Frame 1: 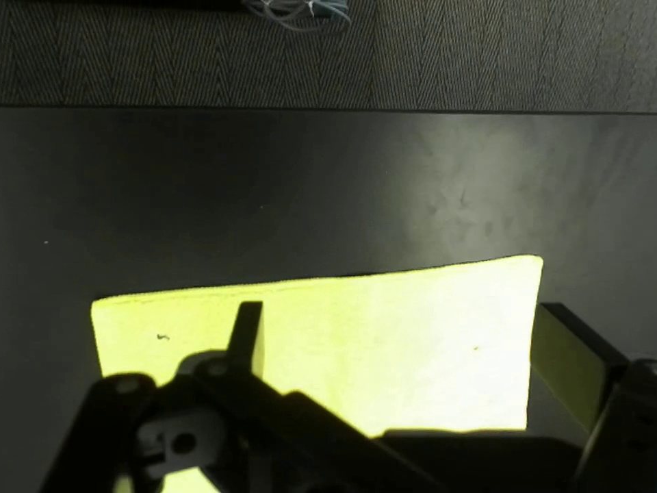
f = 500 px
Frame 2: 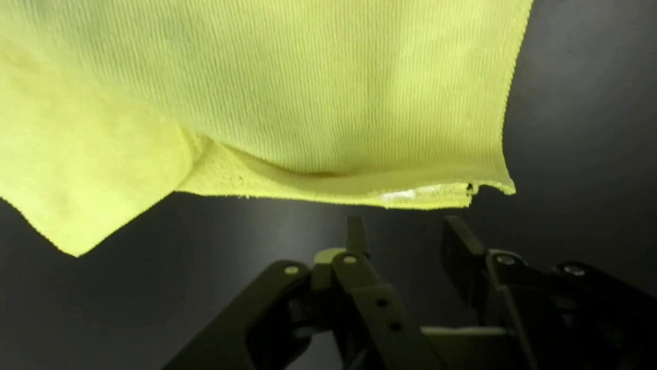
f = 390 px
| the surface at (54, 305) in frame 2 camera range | 0.32 m |
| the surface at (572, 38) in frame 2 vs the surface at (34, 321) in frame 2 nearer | the surface at (572, 38) in frame 2 |
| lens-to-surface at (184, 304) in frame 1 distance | 0.36 m |
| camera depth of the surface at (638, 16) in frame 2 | 0.17 m |
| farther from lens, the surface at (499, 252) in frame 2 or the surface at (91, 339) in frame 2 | the surface at (91, 339) in frame 2 |
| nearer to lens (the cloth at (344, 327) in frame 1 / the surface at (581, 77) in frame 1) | the cloth at (344, 327) in frame 1 |
